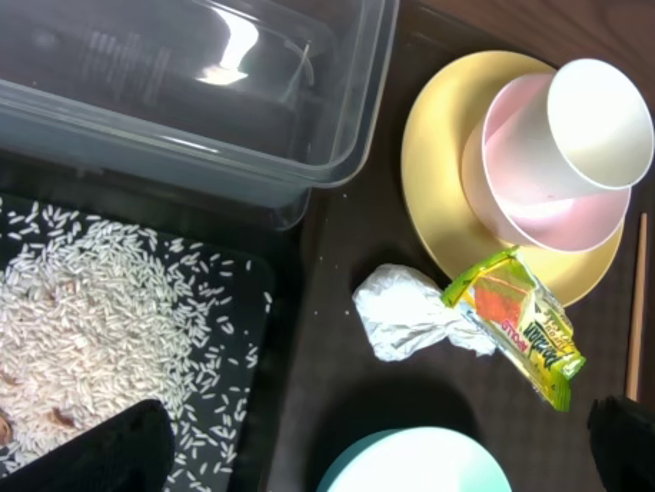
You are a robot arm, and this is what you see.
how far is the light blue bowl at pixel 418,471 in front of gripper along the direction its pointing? 120 millimetres
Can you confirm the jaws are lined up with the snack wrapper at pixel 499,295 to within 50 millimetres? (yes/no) No
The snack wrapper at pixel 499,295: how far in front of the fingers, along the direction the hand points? 171 millimetres
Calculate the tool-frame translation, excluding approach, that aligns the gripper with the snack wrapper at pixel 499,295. Right 73 millimetres, then down 71 millimetres
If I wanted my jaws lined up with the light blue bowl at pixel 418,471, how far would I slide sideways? Right 24 millimetres
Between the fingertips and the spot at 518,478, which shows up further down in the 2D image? The spot at 518,478
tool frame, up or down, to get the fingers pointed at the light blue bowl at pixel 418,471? Down
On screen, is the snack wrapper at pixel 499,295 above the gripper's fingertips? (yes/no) Yes
